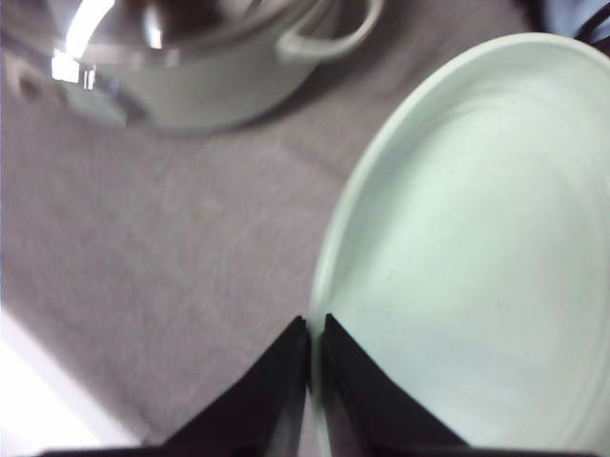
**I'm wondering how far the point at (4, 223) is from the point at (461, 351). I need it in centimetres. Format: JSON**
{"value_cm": 33.7}

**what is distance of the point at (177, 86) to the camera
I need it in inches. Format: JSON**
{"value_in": 10.1}

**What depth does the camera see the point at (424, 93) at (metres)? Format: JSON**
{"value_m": 0.129}

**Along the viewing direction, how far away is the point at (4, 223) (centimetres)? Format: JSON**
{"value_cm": 32.8}

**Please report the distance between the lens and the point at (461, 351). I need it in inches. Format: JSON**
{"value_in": 6.5}

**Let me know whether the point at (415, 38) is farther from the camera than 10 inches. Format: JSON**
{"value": true}

